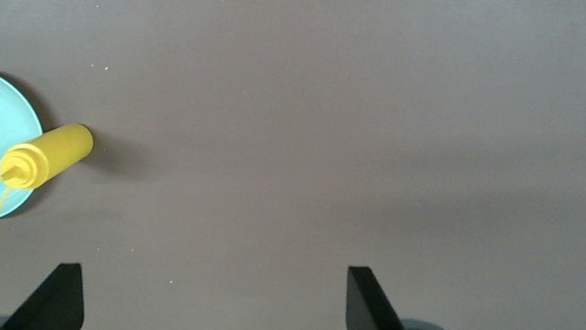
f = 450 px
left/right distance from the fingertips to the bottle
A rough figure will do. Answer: Left 196 millimeters
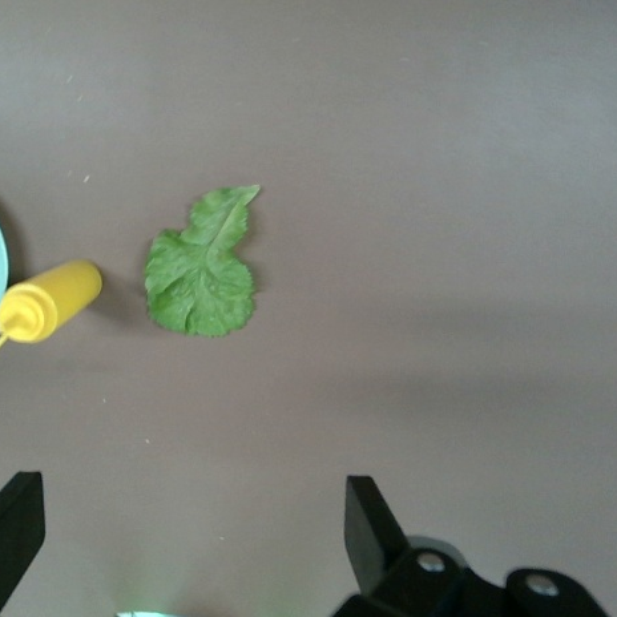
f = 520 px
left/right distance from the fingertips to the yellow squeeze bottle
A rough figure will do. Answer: Left 135 millimeters
